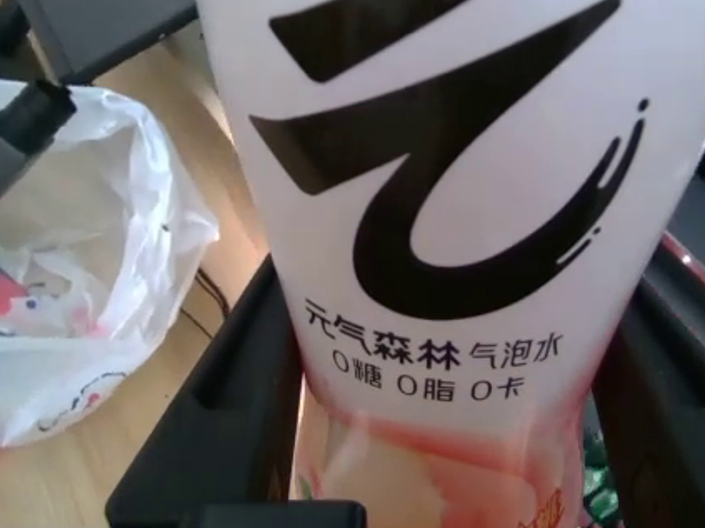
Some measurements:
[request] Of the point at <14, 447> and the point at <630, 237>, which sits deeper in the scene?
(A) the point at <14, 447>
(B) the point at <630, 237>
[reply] A
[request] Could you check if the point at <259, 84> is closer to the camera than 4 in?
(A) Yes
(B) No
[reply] A
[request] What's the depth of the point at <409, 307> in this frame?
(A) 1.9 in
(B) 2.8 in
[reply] B
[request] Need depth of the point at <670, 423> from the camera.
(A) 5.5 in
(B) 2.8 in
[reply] B
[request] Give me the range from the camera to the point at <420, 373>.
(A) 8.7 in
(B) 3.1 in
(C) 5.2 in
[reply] B
